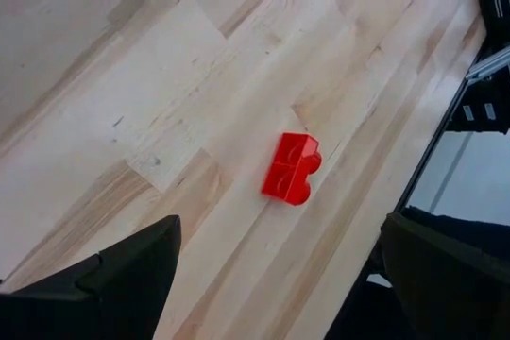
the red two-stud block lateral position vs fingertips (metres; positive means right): 0.024
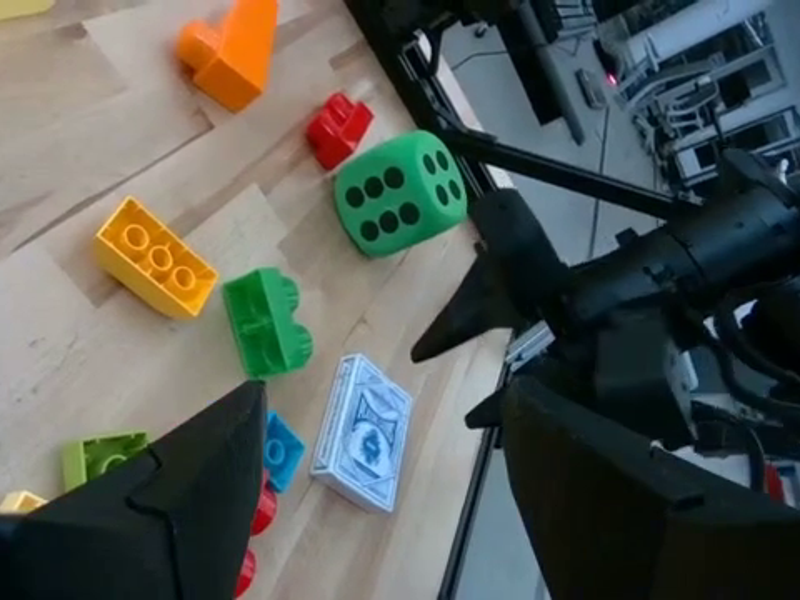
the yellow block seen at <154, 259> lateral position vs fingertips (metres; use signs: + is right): -0.106
